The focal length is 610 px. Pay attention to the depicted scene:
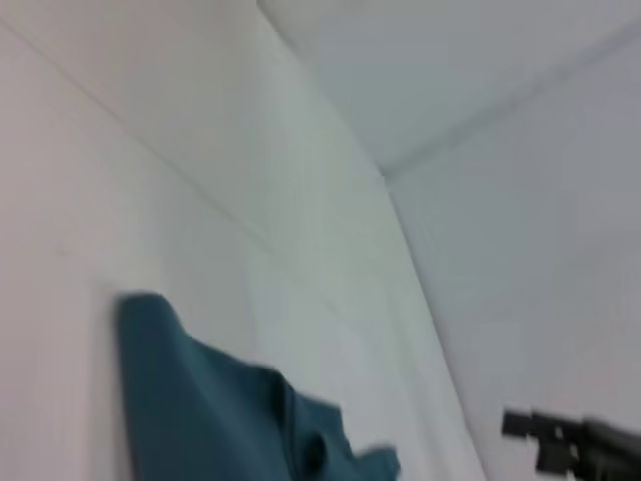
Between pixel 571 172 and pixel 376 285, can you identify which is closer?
pixel 376 285

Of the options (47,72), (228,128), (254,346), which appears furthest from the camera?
(228,128)

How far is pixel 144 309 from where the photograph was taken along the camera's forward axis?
34.4 cm

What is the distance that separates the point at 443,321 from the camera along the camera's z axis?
111.3cm

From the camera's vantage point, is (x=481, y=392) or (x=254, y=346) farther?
(x=481, y=392)

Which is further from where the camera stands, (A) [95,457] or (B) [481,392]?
(B) [481,392]

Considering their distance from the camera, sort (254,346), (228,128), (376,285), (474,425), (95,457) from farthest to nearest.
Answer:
(474,425) → (376,285) → (228,128) → (254,346) → (95,457)

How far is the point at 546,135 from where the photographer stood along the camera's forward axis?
1.160m

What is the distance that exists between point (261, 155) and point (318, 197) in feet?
0.488

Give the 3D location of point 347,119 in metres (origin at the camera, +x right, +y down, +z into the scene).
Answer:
(0.066, -0.246, 1.203)

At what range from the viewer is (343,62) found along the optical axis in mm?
1112

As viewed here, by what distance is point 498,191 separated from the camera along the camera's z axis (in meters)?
1.165

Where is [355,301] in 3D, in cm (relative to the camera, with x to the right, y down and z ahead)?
(5.1, 6.9, 74.4)

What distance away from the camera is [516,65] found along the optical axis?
1.193m

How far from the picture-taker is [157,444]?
30.8 centimetres

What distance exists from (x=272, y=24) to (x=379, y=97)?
0.260 metres

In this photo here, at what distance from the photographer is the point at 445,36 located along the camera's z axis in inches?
43.98

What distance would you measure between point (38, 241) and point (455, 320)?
35.08 inches

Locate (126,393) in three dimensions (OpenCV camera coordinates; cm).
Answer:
(-9.6, 7.6, 31.5)

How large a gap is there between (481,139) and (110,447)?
108.5 cm

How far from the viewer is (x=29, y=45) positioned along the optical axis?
0.382 metres

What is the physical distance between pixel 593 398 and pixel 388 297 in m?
0.346

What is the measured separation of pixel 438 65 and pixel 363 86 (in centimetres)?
14.6
